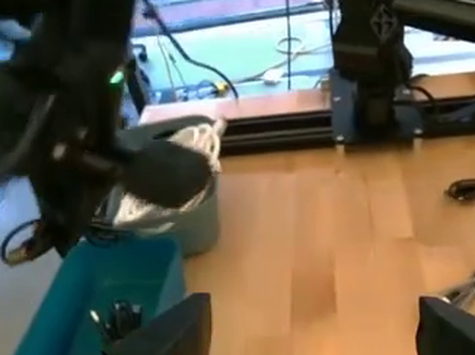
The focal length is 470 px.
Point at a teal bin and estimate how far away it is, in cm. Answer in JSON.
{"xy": [128, 269], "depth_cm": 53.9}
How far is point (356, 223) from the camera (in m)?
0.568
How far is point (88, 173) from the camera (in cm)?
30.3
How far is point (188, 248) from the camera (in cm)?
55.6
